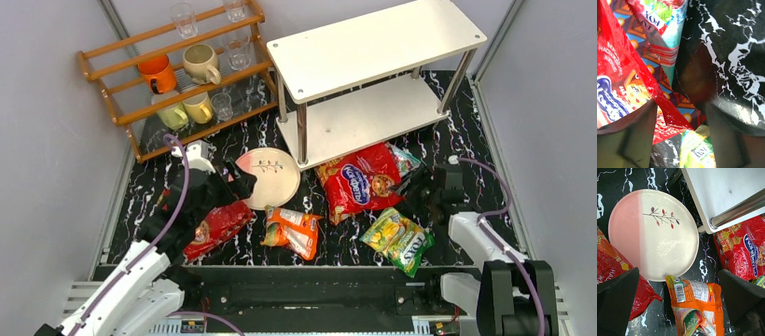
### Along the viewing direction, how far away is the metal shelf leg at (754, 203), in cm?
Maybe 22.7 centimeters.

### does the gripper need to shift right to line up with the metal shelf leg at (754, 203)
Yes.

